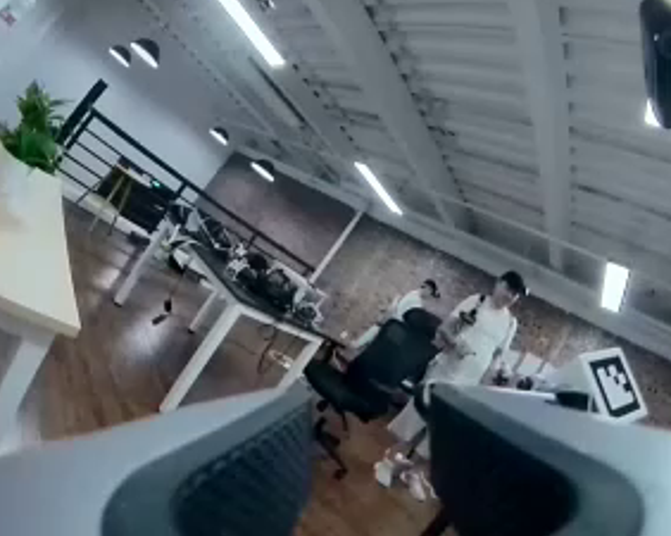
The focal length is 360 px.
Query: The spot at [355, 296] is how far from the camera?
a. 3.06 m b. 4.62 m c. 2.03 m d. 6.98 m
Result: b. 4.62 m
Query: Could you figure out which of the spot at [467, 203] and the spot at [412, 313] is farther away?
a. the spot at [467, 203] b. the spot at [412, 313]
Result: a. the spot at [467, 203]
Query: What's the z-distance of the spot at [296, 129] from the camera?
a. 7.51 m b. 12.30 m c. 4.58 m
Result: c. 4.58 m
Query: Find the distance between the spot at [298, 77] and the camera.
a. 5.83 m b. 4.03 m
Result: b. 4.03 m
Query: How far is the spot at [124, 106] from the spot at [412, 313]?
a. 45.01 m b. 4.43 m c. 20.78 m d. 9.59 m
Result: b. 4.43 m
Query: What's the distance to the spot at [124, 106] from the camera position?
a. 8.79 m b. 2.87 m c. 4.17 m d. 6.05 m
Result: c. 4.17 m
